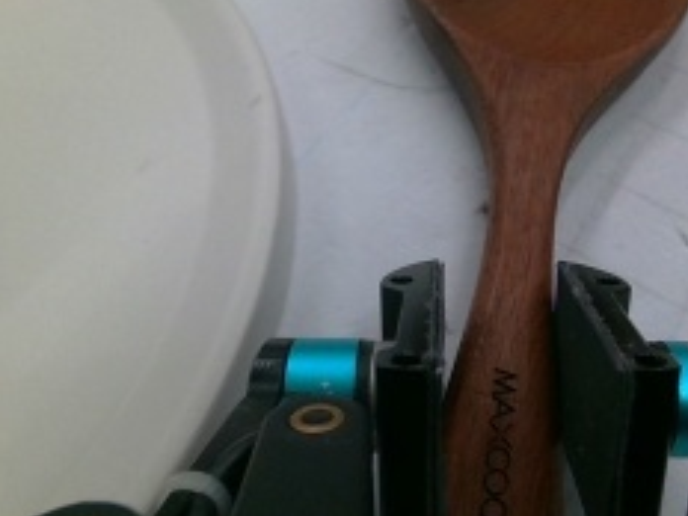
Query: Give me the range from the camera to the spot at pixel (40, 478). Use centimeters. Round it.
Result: Around 10 centimeters.
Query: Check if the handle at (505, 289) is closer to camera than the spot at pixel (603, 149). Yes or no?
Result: Yes.
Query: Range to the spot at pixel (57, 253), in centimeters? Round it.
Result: 12 centimeters, roughly.
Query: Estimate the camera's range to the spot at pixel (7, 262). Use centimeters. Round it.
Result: About 12 centimeters from the camera.
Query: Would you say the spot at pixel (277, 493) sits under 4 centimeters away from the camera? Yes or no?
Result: No.
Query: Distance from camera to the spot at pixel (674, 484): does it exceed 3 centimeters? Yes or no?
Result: Yes.
